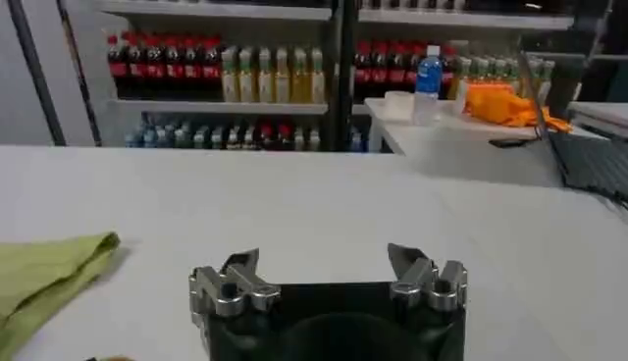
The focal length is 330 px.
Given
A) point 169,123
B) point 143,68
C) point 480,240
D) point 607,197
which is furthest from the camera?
point 169,123

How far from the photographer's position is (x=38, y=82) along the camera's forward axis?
1.805 metres

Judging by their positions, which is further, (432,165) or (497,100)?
(497,100)

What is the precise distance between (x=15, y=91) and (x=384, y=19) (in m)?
2.059

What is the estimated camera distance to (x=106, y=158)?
61.9 cm

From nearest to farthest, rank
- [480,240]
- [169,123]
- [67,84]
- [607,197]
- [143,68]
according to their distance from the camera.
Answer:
1. [480,240]
2. [607,197]
3. [143,68]
4. [169,123]
5. [67,84]

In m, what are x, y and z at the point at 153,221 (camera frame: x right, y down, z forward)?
(-0.220, 0.046, 0.434)

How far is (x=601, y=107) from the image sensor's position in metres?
1.264

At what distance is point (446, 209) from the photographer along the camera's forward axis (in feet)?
1.614

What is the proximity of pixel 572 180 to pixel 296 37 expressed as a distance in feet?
4.324

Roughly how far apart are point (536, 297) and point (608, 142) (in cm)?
70.9

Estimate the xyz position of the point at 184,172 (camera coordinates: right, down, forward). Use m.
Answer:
(-0.236, -0.026, 0.576)

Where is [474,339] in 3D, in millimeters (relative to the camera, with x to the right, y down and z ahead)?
(138, 135, 284)

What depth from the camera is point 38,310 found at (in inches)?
11.33

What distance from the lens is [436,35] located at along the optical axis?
1.519 m

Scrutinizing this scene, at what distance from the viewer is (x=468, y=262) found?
380 millimetres

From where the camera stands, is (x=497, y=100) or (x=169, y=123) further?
(x=169, y=123)

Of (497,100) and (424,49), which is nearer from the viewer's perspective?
(497,100)

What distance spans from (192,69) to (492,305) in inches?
51.54

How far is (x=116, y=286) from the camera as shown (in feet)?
1.067

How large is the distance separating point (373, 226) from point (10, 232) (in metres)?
0.462

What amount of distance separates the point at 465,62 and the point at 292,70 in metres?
0.718

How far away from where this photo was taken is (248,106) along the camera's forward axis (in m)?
1.323
